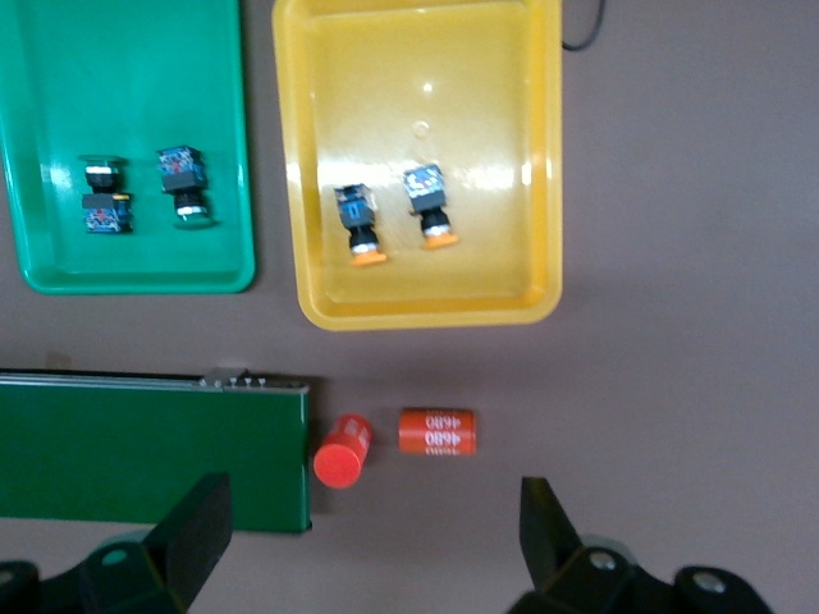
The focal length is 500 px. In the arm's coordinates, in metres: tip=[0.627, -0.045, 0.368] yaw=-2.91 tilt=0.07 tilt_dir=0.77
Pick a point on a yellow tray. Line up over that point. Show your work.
Yellow tray: pixel (393, 86)
Where the gripper would land: (417, 317)
Error right in the image: about -0.020 m
Error up in the image: about 0.229 m
Image right, in the arm's axes = (cos(yaw), sin(yaw)) = (cos(-2.91), sin(-2.91)) = (-0.973, -0.230)
Image up, in the arm's axes = (-sin(yaw), cos(yaw)) = (0.230, -0.973)
Move = error right * image right + error up * image up = -0.020 * (-0.973, -0.230) + 0.229 * (0.230, -0.973) = (0.072, -0.218) m
Target = tip + move = (0.627, -0.045) + (0.072, -0.218) = (0.699, -0.263) m
Distance to move = sqrt(0.072^2 + (-0.218)^2) = 0.230 m
Lined up already (within 0.02 m)? 0.230 >= 0.02, so no
